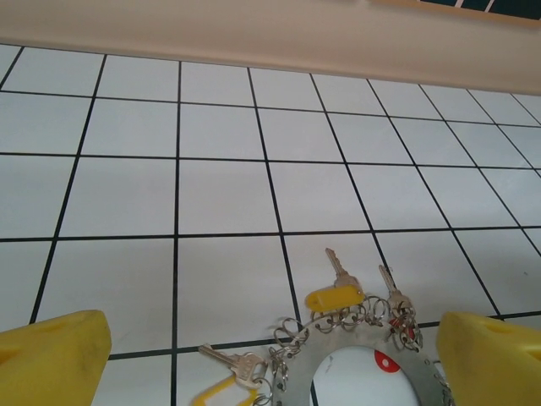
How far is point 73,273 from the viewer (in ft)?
0.876

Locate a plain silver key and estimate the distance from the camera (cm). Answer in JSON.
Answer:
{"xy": [229, 359], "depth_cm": 24.9}

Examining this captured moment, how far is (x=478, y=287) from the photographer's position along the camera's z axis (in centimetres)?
33.3

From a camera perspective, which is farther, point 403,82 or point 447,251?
point 403,82

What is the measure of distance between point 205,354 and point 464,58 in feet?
2.122

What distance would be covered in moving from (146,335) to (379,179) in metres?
0.302

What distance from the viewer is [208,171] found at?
0.362 m

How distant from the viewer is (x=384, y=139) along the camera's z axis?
0.456 meters

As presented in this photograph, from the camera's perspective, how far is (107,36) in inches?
19.04

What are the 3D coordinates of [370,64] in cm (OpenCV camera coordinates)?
(17.6, -24.3, 57.6)

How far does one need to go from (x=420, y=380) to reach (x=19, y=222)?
36.0 centimetres

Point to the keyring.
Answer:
(338,332)

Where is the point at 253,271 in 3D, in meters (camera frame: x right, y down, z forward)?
(-0.014, 0.059, 0.298)

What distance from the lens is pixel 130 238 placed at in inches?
11.66

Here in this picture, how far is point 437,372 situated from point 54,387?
286 millimetres

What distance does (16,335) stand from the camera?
0.076m

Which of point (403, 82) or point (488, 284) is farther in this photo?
point (403, 82)

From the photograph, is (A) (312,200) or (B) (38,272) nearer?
(B) (38,272)

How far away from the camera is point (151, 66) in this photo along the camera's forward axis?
0.461 m
